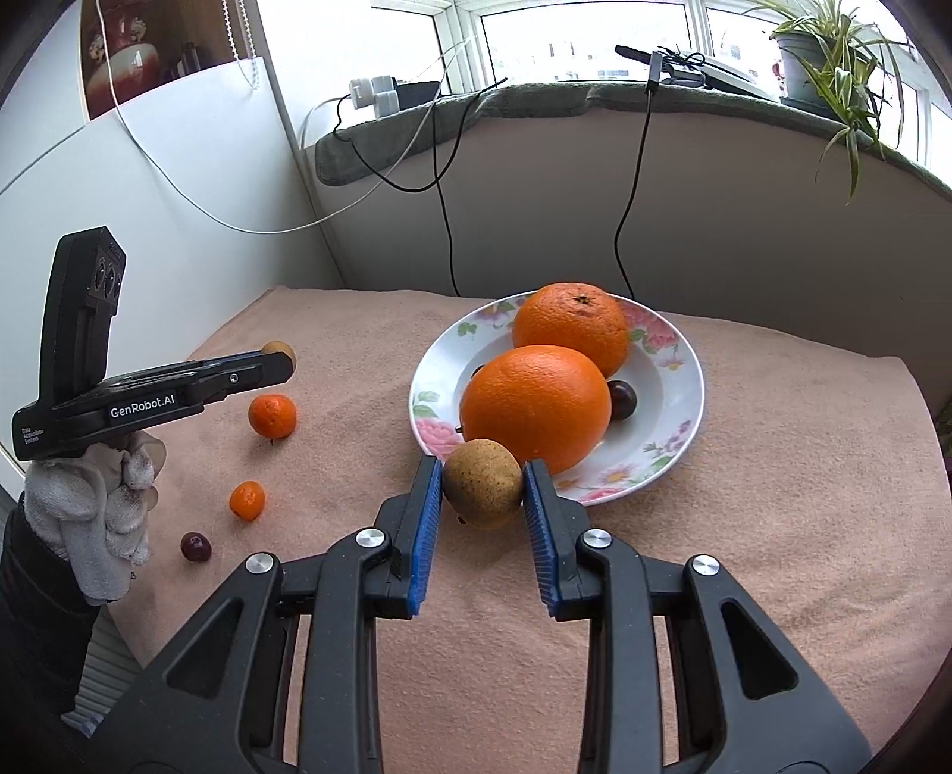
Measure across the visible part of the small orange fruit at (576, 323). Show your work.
Real size ≈ 6.7 cm
Edges: (523, 305), (627, 341)
Size in the image = √((627 − 523)² + (341 − 305)²) = 110 px
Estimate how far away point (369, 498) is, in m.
0.210
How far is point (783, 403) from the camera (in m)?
0.187
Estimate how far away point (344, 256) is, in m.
0.595
